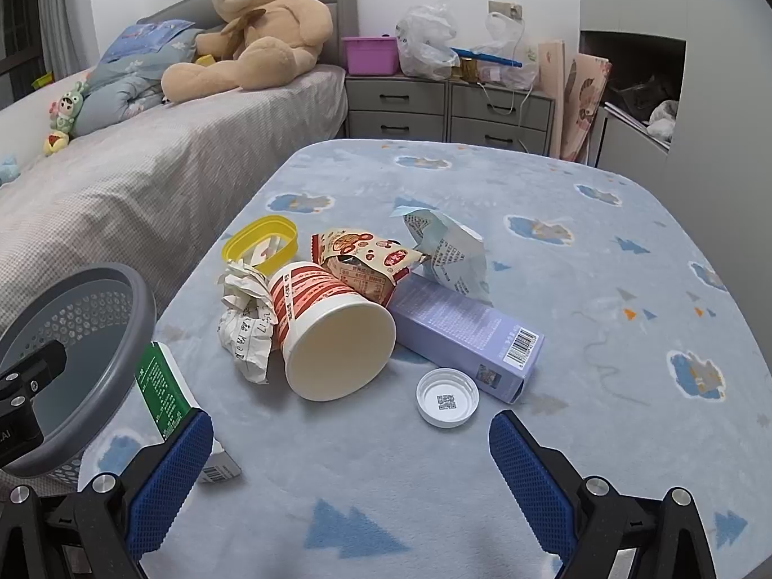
Suppose the snack wrapper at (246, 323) is dragged straight away from the white cap at (446, 394). Which way does it move in the camera's view, left or right?
A) left B) right
A
If a divider were set up midway between the snack wrapper and the white cap at (446, 394), which compartment would the white cap at (446, 394) end up in, from the camera's view: right or left?
A) left B) right
B
